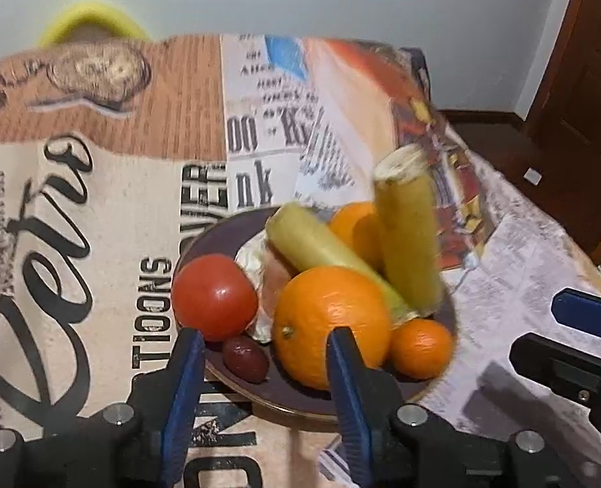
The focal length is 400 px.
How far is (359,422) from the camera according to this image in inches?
3.16

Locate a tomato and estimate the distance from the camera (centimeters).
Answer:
(215, 295), 20.2 centimeters

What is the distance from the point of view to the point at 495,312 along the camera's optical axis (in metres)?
0.29

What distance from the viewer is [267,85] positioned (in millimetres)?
452

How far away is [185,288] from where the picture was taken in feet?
0.67

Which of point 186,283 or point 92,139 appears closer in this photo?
point 186,283

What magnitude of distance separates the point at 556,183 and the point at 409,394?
76.89 inches

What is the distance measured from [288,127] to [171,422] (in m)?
0.37

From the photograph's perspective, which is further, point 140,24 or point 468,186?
point 140,24

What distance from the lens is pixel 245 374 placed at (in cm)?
20.2

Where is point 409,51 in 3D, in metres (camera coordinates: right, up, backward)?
(0.396, 0.674, -1.268)

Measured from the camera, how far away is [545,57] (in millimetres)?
1672

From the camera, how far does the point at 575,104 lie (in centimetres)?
159.1

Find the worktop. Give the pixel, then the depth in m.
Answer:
(38, 272), 0.227 m

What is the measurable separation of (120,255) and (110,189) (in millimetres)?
73

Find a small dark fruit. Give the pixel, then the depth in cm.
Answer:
(243, 357), 20.3 cm

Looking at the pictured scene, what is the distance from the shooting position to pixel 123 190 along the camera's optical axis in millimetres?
319

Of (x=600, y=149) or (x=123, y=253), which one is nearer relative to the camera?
(x=123, y=253)

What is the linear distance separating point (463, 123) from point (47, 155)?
6.529 feet

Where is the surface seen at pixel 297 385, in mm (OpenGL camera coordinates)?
(-1, -79, -215)

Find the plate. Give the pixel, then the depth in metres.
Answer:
[312, 406], 0.198 metres
